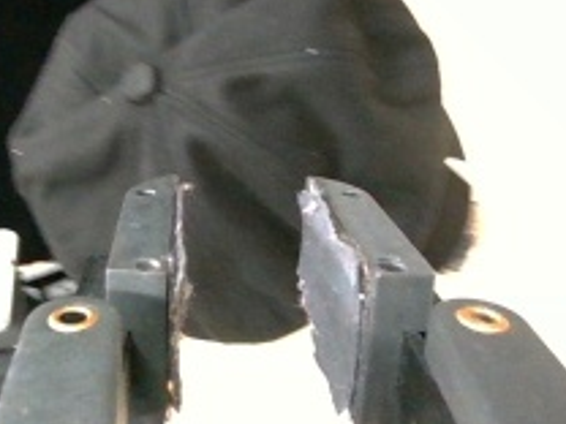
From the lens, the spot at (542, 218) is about 14.9 inches away.
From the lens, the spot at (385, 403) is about 3.2 inches away.
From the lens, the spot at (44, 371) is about 2.4 inches away.
